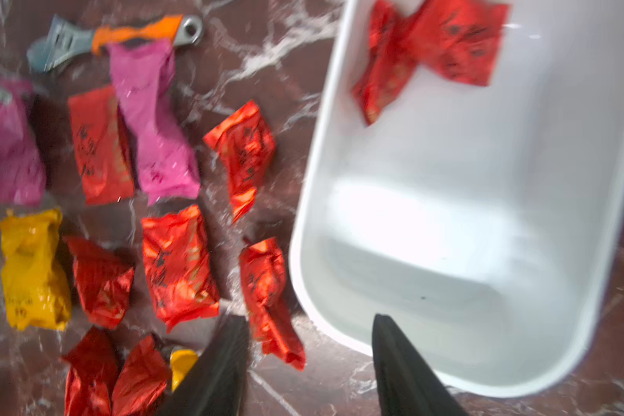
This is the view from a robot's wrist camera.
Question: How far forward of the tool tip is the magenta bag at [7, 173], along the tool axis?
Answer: 6.4 in

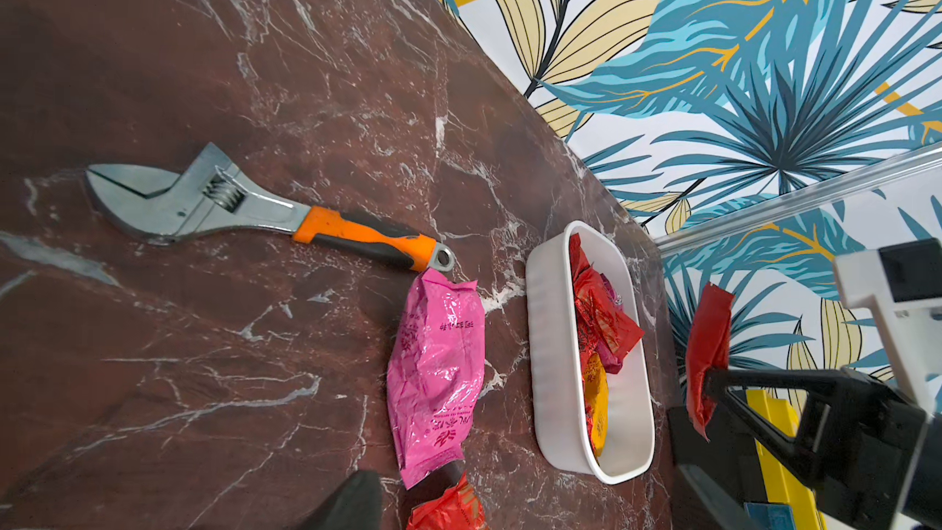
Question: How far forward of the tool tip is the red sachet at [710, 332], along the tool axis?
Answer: 6.7 in

